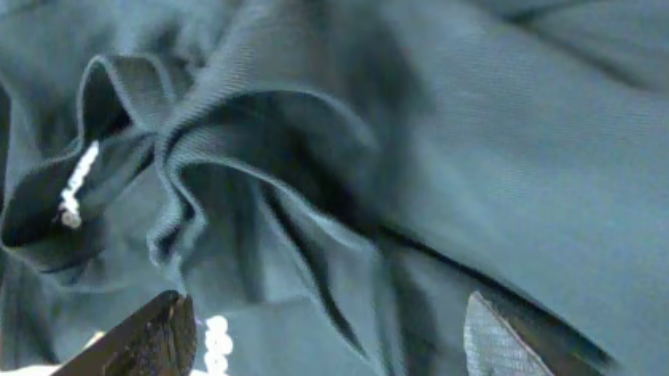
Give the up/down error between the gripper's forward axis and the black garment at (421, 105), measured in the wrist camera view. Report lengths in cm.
up: 1.1 centimetres
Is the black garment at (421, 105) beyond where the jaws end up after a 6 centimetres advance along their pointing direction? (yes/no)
yes
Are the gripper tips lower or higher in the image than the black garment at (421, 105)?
lower
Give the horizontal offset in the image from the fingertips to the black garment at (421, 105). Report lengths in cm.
right: 2.8 centimetres
